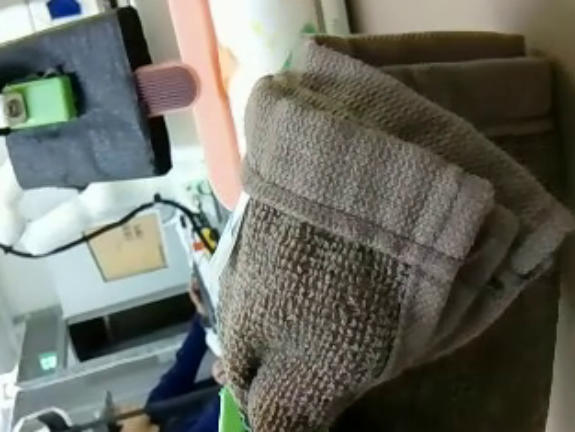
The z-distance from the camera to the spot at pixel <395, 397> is 13.4 cm.
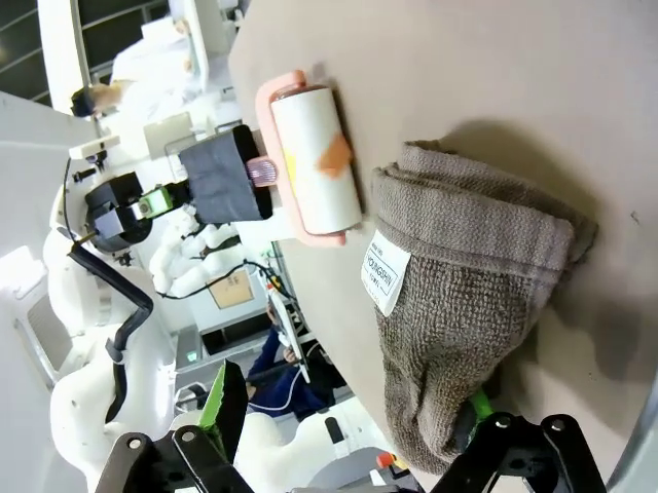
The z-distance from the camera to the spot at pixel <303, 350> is 229.9 cm.
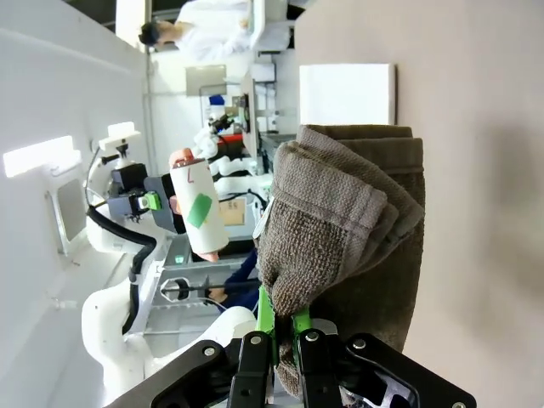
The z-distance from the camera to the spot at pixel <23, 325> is 155.3 cm.
